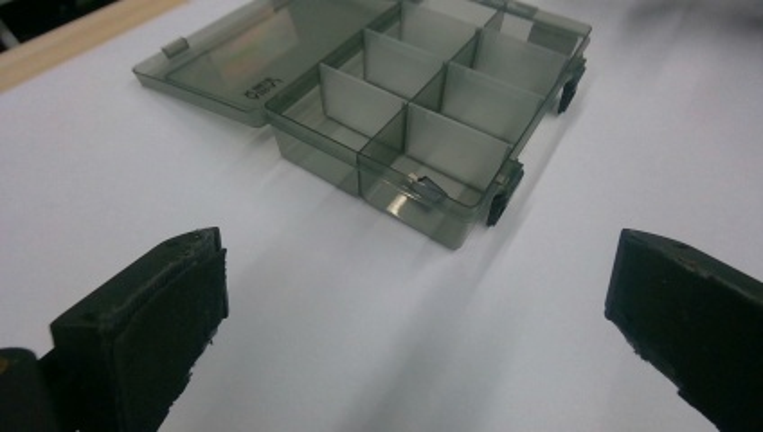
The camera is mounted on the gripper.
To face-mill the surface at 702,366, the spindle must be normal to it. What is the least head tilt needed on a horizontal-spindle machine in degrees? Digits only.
9
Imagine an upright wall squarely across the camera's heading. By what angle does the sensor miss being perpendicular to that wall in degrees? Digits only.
35
